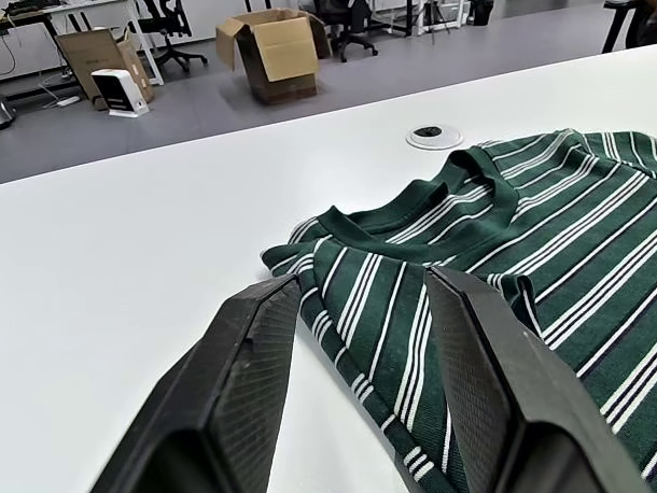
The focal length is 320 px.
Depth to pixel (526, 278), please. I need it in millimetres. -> Around 195 mm.
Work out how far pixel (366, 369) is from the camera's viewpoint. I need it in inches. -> Around 6.7 in.
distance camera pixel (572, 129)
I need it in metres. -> Around 0.342 m.
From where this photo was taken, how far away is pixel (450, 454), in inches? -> Around 5.4 in.
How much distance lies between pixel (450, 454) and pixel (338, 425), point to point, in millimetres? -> Around 55 mm.
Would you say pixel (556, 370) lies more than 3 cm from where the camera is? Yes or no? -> Yes.
